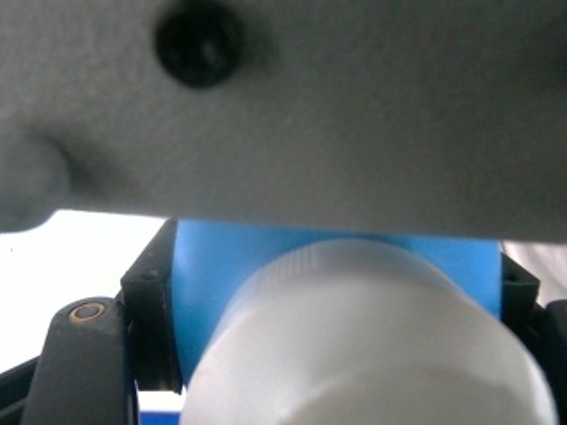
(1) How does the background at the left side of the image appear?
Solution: The background at the left appears mostly as a plain, bright white area.
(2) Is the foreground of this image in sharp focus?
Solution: No, the objects closest to the camera appear noticeably blurred.
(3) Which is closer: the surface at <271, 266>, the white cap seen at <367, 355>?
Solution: The white cap seen at <367, 355>
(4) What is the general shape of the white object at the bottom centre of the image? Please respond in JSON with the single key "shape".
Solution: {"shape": "cylindrical"}
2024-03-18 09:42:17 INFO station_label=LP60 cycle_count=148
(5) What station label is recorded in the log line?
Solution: The recorded station label is LP60.
